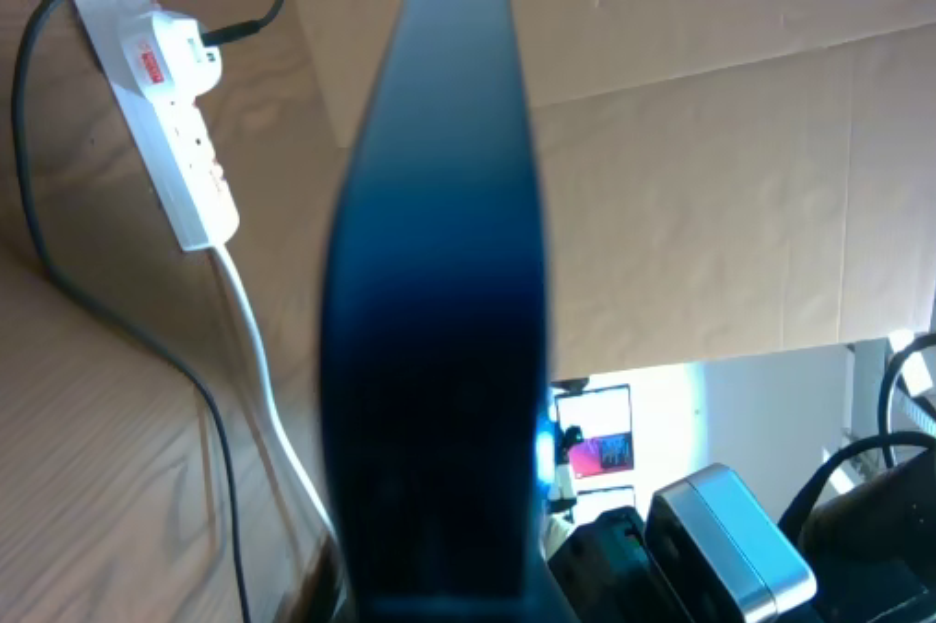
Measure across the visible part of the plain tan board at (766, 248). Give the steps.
Physical size ~ 40.0 cm
Endpoints: (743, 67), (780, 349)
Size in pixels = sqrt((780 - 743)**2 + (349 - 67)**2) = 284 px
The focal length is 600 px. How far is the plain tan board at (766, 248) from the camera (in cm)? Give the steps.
Distance = focal length * physical size / size in pixels = 600 * 40.0 / 284 = 84.5 cm
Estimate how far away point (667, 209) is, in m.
0.81
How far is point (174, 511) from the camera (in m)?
0.38
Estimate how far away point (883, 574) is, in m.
0.21
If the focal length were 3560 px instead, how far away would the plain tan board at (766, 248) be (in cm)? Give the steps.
Distance = focal length * physical size / size in pixels = 3560 * 40.0 / 284 = 501.4 cm
